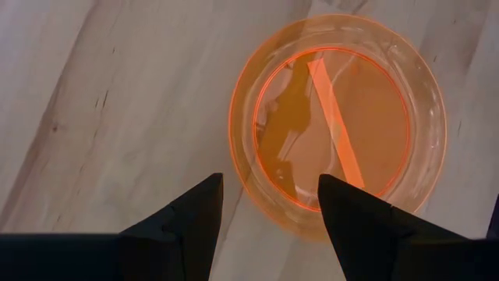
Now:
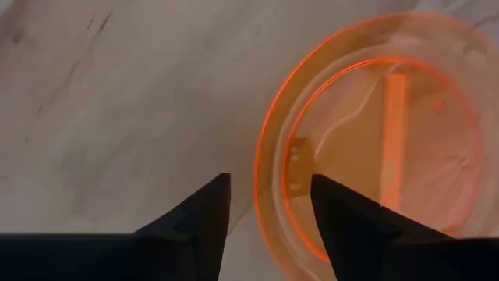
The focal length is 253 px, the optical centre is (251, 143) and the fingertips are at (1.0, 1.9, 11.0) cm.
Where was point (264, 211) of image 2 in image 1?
[254, 191]
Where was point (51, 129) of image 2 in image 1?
[92, 178]
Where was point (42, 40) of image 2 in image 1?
[70, 124]
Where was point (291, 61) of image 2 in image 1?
[235, 77]
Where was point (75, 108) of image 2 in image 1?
[103, 160]
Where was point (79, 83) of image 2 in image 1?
[101, 143]
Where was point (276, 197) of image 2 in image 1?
[259, 177]
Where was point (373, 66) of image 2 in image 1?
[295, 61]
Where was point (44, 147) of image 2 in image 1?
[91, 191]
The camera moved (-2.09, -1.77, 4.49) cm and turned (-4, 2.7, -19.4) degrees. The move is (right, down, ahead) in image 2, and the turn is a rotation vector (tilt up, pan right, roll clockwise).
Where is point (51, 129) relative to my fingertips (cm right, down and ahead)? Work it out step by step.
Same point in image 1: (92, 178)
Lens distortion: small
With the camera's turn undone = (92, 178) rotated by (4, -2.7, 19.4) degrees = (75, 103)
Disparity in y = 103 - 129 = -26 px
Pixels from centre = 103 - 143 = -40 px
Depth = (focal length * move down - pixels from centre * move ahead) / disparity = (253 * (-1.77) - (-40) * 4.49) / (-26) = (-447.81 - (-179.6)) / (-26) = -268.21 / (-26) = 10.3 cm
Right of the camera: about -8.3 cm
Down from the camera: about -0.6 cm
Offset = (right, down, depth) - fingertips = (-8.3, -0.6, 10.3) - (1.0, 1.9, 11.0) = (-9.3, -2.5, -0.7) cm
Between the fingers? no
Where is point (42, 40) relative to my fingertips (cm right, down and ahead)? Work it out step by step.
Same point in image 1: (70, 124)
Lens distortion: small
With the camera's turn undone = (70, 124) rotated by (4, -2.7, 19.4) degrees = (69, 41)
Disparity in x = 69 - 42 = 27 px
Pixels from centre = 69 - 251 = -182 px
Depth = (focal length * move right - pixels from centre * move ahead) / disparity = (253 * (-2.09) - (-182) * 4.49) / 27 = (-528.77 - (-817.18)) / 27 = 288.41 / 27 = 10.7 cm
Right of the camera: about -9.0 cm
Down from the camera: about -4.4 cm
Offset = (right, down, depth) - fingertips = (-9.0, -4.4, 10.7) - (1.0, 1.9, 11.0) = (-10.0, -6.3, -0.3) cm
Between the fingers? no
